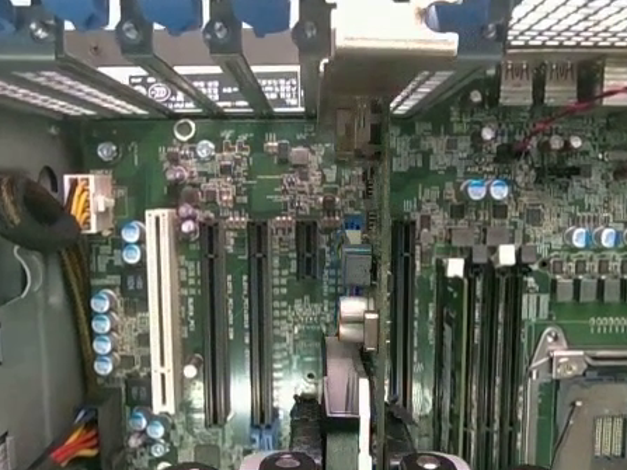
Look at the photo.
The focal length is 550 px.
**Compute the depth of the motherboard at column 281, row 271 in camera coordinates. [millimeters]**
Relative to the camera, the motherboard at column 281, row 271 sits at a depth of 240 millimeters.

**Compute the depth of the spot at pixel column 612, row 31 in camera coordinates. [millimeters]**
Relative to the camera, the spot at pixel column 612, row 31 sits at a depth of 176 millimeters.

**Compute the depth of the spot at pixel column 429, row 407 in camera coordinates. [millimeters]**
Relative to the camera, the spot at pixel column 429, row 407 sits at a depth of 243 millimeters.

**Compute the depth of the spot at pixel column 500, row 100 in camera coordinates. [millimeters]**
Relative to the camera, the spot at pixel column 500, row 100 sits at a depth of 219 millimeters.

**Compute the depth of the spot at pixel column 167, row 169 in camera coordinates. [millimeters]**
Relative to the camera, the spot at pixel column 167, row 169 sits at a depth of 228 millimeters.

